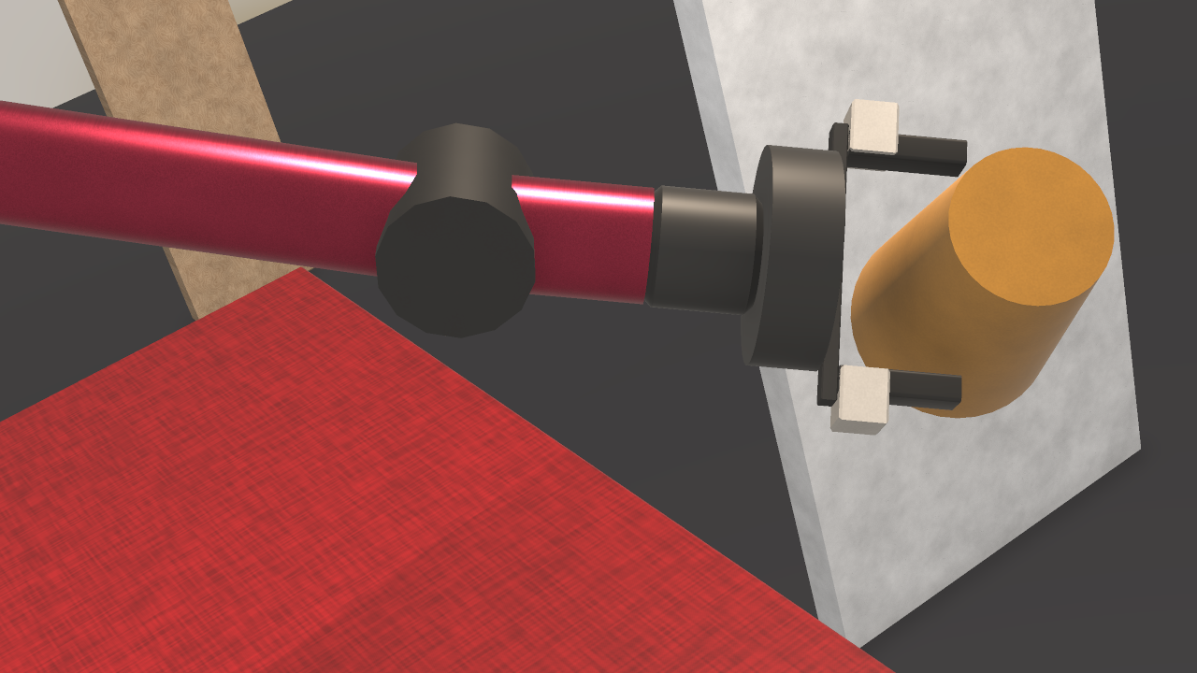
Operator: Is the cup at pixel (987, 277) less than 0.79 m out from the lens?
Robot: Yes
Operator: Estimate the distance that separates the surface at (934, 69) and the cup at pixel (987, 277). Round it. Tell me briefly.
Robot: Just about 1.5 m.
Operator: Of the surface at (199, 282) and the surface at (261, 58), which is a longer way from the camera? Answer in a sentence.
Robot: My answer is the surface at (261, 58).
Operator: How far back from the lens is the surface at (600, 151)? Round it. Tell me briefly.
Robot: 3.8 m.
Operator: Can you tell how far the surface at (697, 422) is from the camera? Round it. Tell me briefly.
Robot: About 2.8 m.
